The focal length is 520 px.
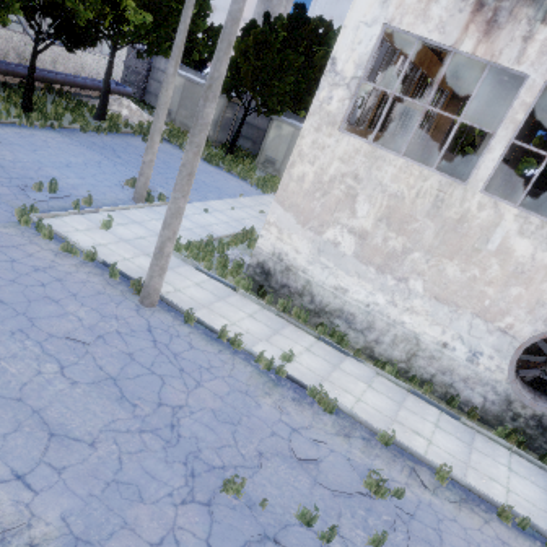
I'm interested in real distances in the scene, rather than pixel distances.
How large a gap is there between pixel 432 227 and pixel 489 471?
6465 mm

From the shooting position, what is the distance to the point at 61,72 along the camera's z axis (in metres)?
34.6

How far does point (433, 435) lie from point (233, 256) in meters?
9.35

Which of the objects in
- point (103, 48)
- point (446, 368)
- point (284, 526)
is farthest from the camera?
point (103, 48)

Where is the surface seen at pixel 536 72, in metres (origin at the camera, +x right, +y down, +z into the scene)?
(5.88, -4.39, 13.54)

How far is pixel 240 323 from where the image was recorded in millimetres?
14866

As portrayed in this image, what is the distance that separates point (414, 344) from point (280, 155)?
23726 millimetres

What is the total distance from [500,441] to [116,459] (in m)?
10.7

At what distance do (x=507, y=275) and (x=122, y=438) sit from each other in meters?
10.6

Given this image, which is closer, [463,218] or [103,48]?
[463,218]

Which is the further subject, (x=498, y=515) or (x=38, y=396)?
(x=498, y=515)

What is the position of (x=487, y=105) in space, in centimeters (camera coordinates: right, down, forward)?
(1107, -850, 3080)

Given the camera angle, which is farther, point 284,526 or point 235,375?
point 235,375

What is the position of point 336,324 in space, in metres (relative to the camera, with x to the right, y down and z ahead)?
(1.88, 1.68, 16.35)

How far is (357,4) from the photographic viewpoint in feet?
48.8

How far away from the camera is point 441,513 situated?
1046 centimetres

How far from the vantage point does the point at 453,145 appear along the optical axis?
37903 mm

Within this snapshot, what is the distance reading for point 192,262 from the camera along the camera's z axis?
1727 centimetres

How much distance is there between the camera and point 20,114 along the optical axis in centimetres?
2608

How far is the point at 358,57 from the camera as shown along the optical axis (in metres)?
15.0

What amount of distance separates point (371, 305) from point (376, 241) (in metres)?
1.84

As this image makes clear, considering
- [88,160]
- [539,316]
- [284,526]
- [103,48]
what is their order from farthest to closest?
[103,48], [88,160], [539,316], [284,526]

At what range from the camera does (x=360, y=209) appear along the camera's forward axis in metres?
15.6
